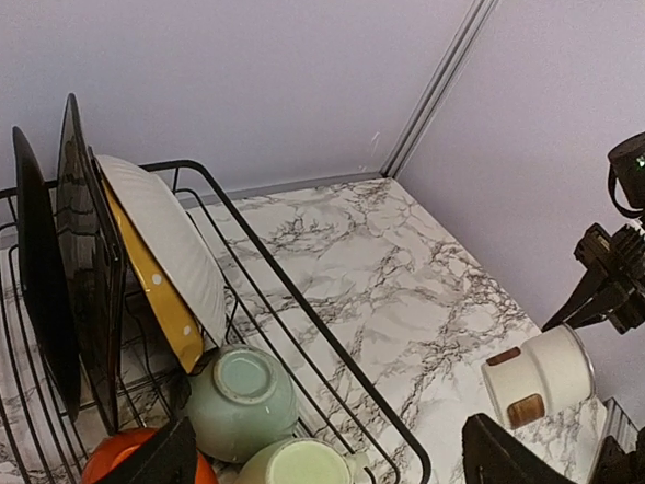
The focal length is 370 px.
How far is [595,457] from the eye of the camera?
0.434m

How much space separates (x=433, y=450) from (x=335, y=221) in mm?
390

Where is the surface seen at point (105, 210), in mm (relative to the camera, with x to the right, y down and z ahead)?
(-108, -16, 163)

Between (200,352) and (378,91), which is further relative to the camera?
(378,91)

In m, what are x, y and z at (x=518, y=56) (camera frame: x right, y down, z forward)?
(0.380, -0.363, 0.590)

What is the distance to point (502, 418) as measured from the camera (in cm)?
25.3

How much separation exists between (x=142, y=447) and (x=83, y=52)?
0.394 meters

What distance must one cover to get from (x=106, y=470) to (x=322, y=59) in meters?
0.560

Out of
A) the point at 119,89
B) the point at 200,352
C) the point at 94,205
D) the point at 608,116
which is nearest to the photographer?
the point at 94,205

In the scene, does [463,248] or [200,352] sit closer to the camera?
[200,352]

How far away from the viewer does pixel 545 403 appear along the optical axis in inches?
9.50

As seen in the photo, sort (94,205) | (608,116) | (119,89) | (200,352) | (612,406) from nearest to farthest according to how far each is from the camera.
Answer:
(94,205), (200,352), (119,89), (608,116), (612,406)

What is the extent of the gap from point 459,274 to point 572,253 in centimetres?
23.0

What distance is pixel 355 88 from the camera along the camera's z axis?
60.1 cm

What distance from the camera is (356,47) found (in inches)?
20.98

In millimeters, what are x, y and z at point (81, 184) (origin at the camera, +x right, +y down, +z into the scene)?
(-147, -36, 192)

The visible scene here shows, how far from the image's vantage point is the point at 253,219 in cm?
55.2

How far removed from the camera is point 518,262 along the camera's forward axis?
0.678m

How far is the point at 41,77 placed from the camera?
28.3cm

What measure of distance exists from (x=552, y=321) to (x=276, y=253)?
36.2 centimetres

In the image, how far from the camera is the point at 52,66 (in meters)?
0.283

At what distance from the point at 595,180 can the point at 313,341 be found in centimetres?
56.1

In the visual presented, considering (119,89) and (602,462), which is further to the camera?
(602,462)
